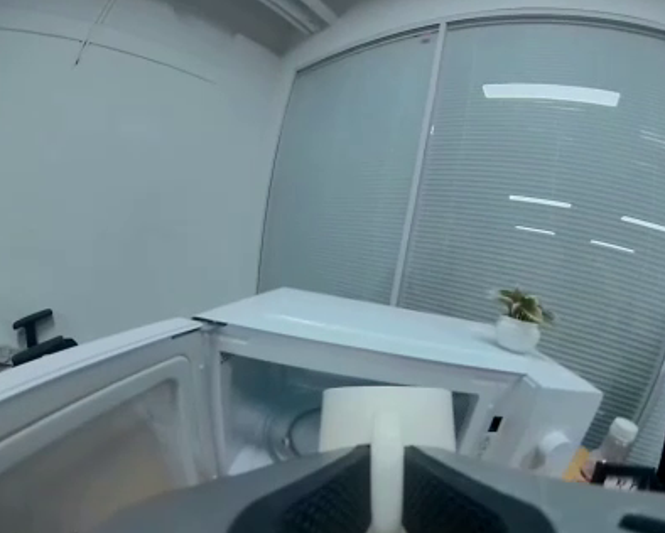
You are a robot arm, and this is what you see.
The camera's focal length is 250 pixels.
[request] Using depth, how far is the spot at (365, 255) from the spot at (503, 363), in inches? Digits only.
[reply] 41
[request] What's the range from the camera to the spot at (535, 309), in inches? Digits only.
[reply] 9
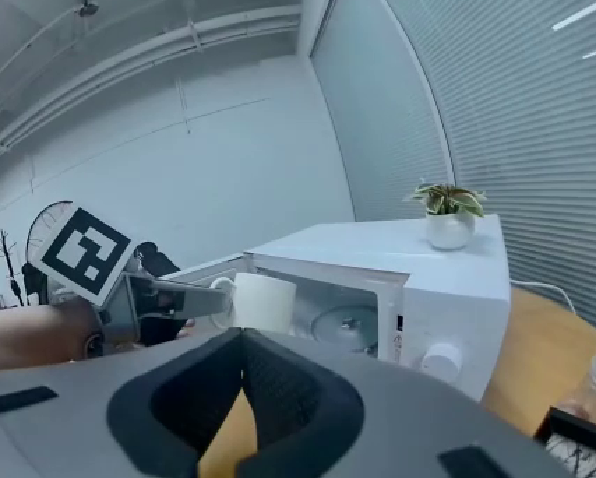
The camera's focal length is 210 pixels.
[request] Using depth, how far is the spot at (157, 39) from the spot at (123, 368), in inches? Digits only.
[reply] 92
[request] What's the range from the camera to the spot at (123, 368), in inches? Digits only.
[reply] 2
